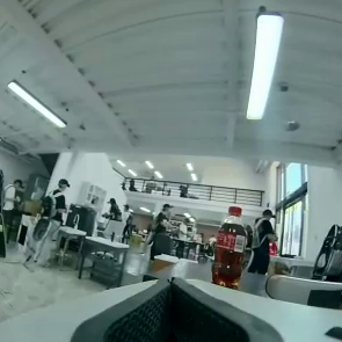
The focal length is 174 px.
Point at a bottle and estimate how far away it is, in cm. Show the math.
Location: (229, 248)
Edges: (216, 245), (245, 249)
Span in the image = √((245 − 216)² + (249 − 245)²) = 29 px
Actual span ≈ 5.9 cm
Distance from the camera = focal length × actual span ÷ span in the image = 174 × 5.9 ÷ 29 = 35.4 cm
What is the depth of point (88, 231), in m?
3.446
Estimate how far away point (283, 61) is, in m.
1.289
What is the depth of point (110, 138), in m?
3.570
